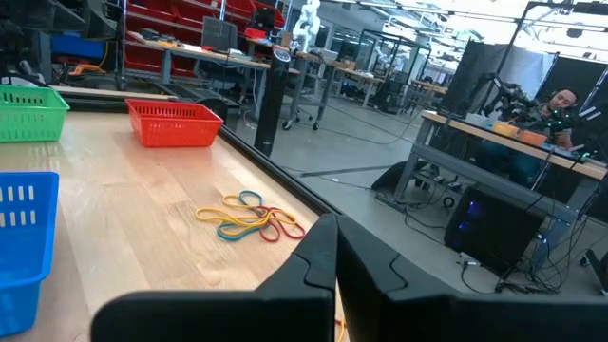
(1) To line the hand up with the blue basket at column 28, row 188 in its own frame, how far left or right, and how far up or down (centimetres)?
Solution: 26.5 centimetres left and 5.7 centimetres down
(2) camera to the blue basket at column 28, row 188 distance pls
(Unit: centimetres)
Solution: 28.0 centimetres
